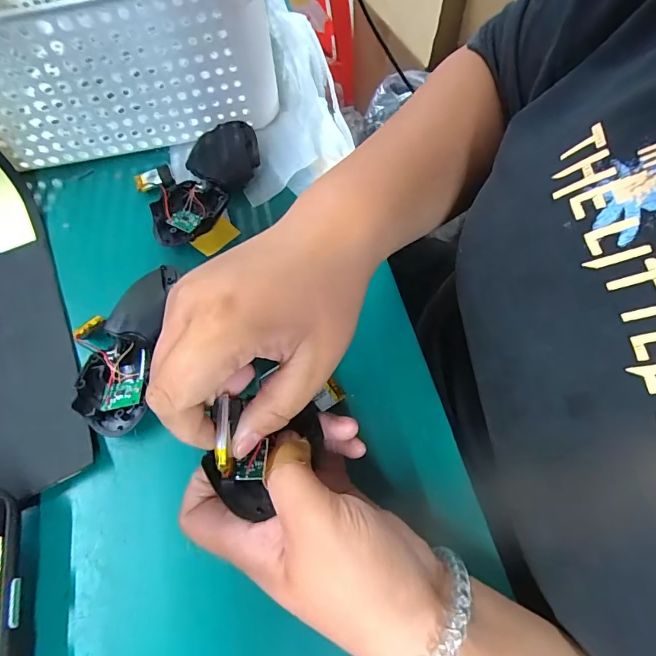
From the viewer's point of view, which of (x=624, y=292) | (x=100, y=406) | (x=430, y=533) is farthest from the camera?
(x=100, y=406)

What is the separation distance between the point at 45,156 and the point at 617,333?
16.90 inches

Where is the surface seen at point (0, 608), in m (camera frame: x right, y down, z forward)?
(-0.163, 0.140, 0.206)

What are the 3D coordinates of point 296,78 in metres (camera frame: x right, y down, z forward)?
(-0.028, -0.224, 0.370)

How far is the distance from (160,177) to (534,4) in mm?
285

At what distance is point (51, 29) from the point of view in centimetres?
26.2

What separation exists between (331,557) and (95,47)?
13.35 inches

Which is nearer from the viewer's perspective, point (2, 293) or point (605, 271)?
point (605, 271)

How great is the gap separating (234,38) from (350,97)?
1364 millimetres

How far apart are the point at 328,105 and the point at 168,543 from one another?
37.1 centimetres

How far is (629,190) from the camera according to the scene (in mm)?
153

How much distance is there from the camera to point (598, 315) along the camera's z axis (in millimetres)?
159

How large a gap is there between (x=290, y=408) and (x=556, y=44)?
0.733 feet

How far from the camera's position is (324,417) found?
0.677 ft

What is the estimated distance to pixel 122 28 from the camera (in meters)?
0.27

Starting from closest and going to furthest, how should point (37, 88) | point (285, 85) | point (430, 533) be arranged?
point (430, 533), point (37, 88), point (285, 85)

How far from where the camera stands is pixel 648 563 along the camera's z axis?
0.14 metres

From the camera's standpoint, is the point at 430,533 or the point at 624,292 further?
the point at 430,533

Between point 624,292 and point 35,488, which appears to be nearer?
point 624,292

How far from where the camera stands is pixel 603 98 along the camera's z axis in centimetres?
17.5

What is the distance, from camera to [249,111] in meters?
0.35

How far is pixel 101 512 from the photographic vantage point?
0.803 feet

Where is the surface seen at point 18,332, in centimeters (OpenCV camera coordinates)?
(-23.4, 0.3, 31.2)
